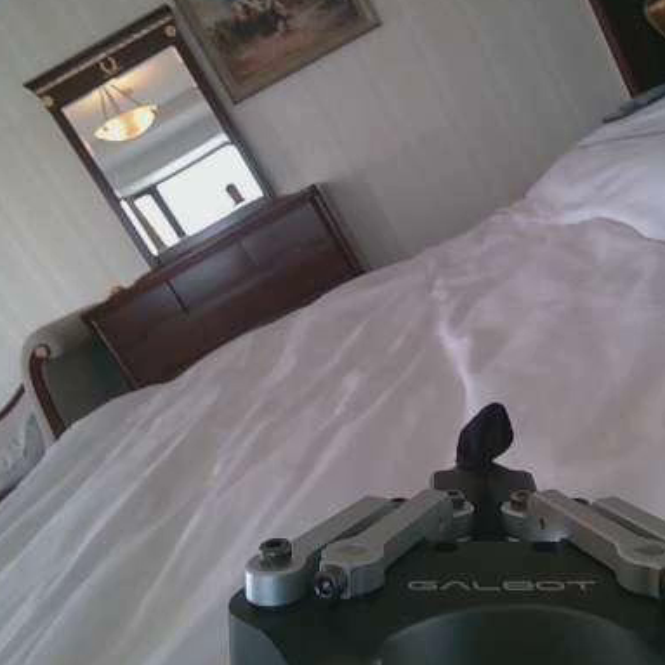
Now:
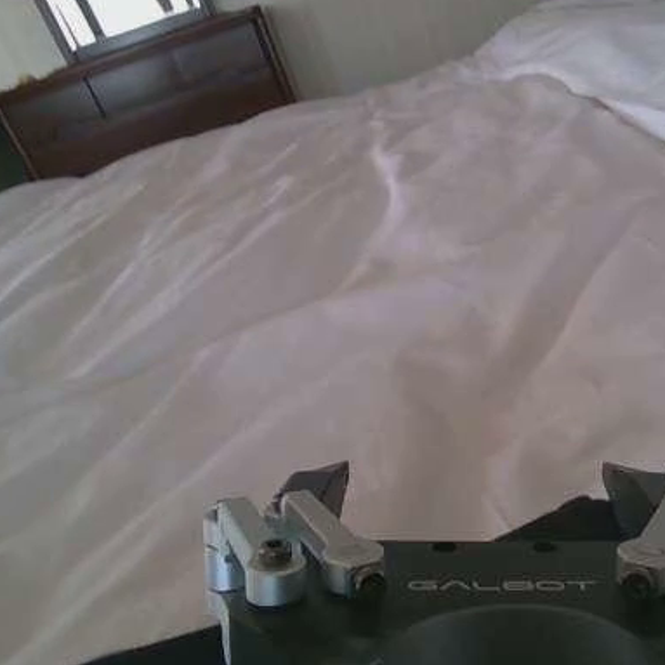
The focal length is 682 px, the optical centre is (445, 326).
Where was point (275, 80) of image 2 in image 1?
[339, 250]
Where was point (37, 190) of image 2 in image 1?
[123, 405]
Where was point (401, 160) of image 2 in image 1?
[471, 342]
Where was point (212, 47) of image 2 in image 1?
[278, 230]
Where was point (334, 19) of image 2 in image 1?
[386, 183]
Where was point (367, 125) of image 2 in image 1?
[429, 297]
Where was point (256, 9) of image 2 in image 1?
[312, 188]
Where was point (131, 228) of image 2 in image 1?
[204, 452]
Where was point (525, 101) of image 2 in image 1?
[593, 253]
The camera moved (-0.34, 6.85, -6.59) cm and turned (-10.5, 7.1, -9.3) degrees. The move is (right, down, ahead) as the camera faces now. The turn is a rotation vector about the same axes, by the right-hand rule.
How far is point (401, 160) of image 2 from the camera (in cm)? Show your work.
Match in image 1: (471, 342)
Lens distortion: small
With the camera's turn undone = (471, 342) rotated by (10.5, -7.1, 9.3) degrees = (394, 213)
Parallax in y = 213 - 160 = 53 px
Pixels from centre = 213 - 326 = -113 px
Depth = (focal length × move down - pixels from centre × move ahead) / parallax = (682 × 6.85 - (-113) × (-6.59)) / 53 = (4671.7 - 744.67) / 53 = 3927.03 / 53 = 74.1 cm
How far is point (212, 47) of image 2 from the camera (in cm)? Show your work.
Match in image 1: (278, 230)
Lens distortion: small
With the camera's turn undone = (278, 230) rotated by (10.5, -7.1, 9.3) degrees = (205, 56)
Parallax in y = 56 - 47 = 9 px, too small to triangulate
Depth by eye ≈ 267.3 cm
